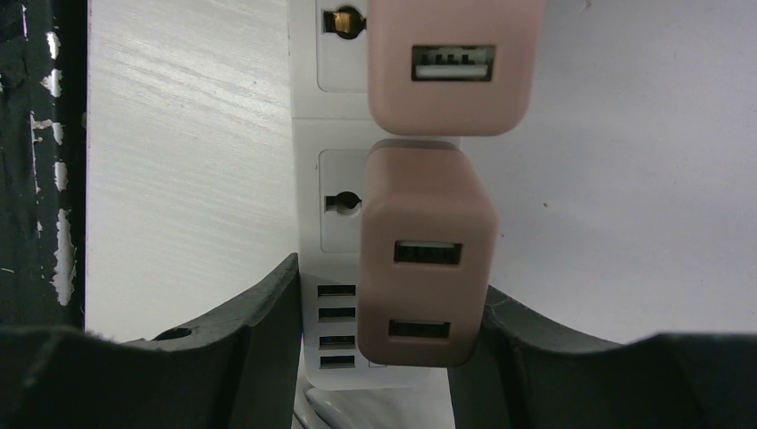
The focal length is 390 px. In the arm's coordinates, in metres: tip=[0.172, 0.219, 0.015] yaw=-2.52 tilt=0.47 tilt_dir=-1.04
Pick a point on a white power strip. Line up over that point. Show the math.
White power strip: at (337, 131)
Going straight down, the gripper lands at: (371, 246)
Offset right in the image ≈ -0.010 m
Offset up in the image ≈ 0.054 m
Image right, in the arm's axes = (cos(yaw), sin(yaw)) = (cos(-2.52), sin(-2.52)) = (-0.813, -0.582)
Image up, in the arm's axes = (-sin(yaw), cos(yaw)) = (0.582, -0.813)
Move = offset right * image right + offset up * image up = -0.010 * (-0.813, -0.582) + 0.054 * (0.582, -0.813) = (0.040, -0.038) m
Goal = tip + move = (0.172, 0.219) + (0.040, -0.038) = (0.212, 0.181) m
Distance to move = sqrt(0.040^2 + (-0.038)^2) = 0.055 m
Lined up before moving (within 0.02 m)? 0.055 >= 0.02, so no
